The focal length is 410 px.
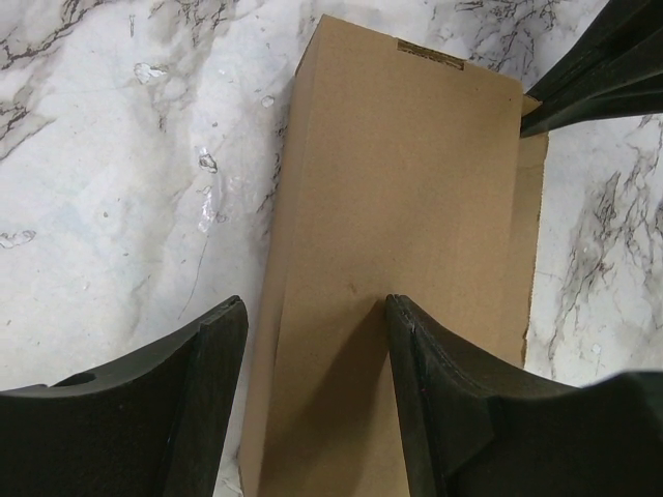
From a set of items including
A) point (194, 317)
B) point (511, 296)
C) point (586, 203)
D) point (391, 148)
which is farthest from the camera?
point (586, 203)

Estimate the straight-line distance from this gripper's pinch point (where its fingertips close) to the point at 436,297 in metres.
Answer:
0.05

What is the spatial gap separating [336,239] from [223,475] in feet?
0.39

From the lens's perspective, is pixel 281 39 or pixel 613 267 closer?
pixel 281 39

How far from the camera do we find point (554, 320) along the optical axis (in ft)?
0.81

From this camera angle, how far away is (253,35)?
0.19m

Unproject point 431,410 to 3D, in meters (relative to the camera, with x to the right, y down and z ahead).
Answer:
(0.021, 0.033, 0.086)

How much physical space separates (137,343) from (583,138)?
0.933ft

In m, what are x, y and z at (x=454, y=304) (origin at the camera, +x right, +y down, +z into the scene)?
(0.046, 0.020, 0.159)

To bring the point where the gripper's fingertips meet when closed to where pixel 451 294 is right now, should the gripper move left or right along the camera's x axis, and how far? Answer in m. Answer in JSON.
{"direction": "right", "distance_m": 0.052}

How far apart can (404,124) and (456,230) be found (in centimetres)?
4.6

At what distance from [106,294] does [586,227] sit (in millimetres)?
274

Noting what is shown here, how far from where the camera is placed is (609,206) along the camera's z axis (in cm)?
26.7

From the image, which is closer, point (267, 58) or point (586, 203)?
point (267, 58)

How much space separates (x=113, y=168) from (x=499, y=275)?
0.544 ft

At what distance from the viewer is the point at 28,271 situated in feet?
0.51

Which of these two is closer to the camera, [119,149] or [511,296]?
[119,149]

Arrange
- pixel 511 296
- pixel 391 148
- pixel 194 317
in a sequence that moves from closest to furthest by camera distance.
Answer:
pixel 391 148, pixel 194 317, pixel 511 296

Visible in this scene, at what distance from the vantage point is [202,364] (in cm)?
9.8

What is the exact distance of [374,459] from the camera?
5.74 inches

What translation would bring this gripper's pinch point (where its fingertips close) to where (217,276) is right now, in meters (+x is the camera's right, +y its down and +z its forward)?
(-0.045, -0.008, 0.031)

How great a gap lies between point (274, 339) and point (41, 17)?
0.16 metres

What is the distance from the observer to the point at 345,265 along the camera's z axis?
14.5cm

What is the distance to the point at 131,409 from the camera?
6.4 centimetres

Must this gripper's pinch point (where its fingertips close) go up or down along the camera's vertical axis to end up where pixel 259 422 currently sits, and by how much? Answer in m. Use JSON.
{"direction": "down", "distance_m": 0.042}

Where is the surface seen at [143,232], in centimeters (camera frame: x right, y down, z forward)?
(-8.1, -0.9, 17.1)

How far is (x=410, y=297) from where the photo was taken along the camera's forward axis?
0.15 m
